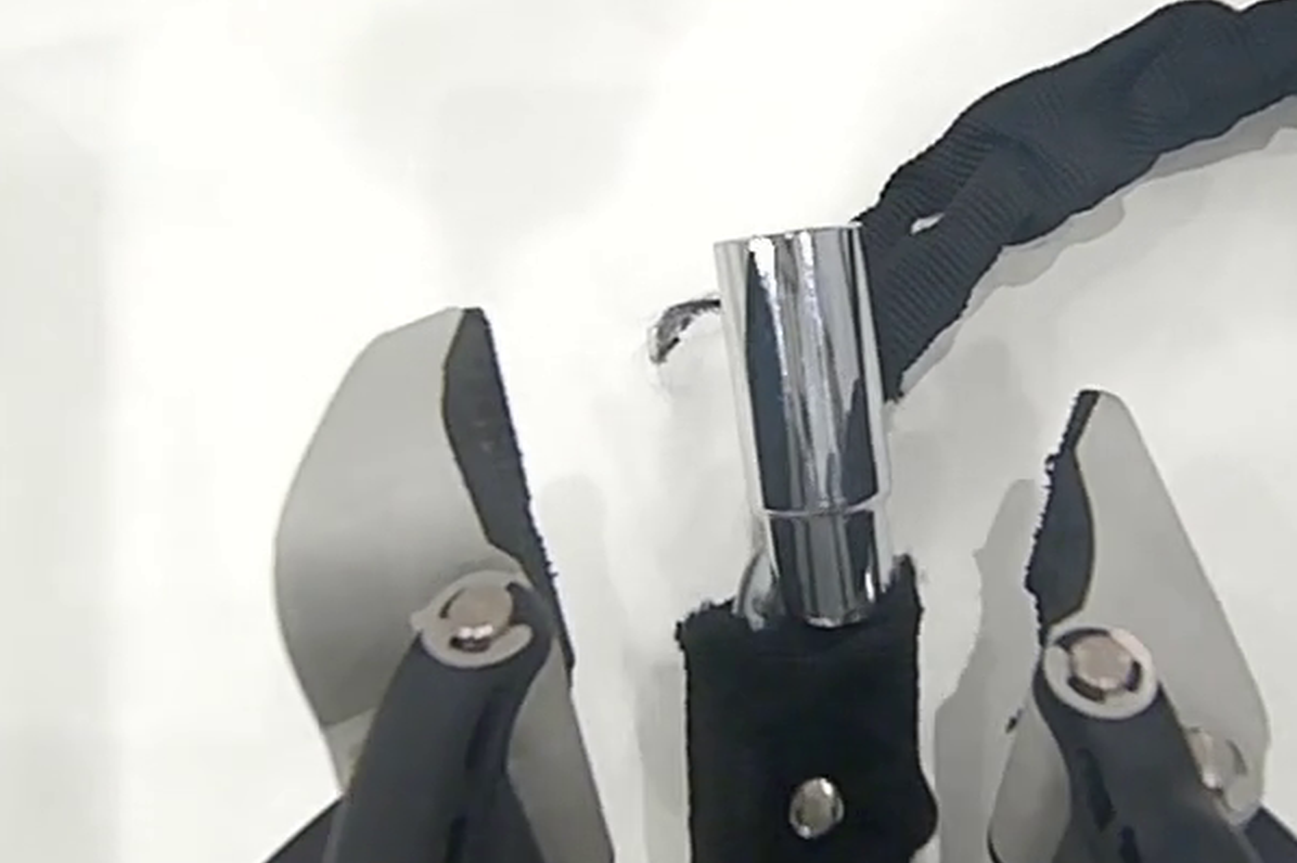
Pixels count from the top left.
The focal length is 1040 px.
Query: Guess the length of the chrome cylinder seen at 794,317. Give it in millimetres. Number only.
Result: 48
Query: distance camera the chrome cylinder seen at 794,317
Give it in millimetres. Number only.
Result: 125
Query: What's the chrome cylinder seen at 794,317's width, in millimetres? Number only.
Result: 17
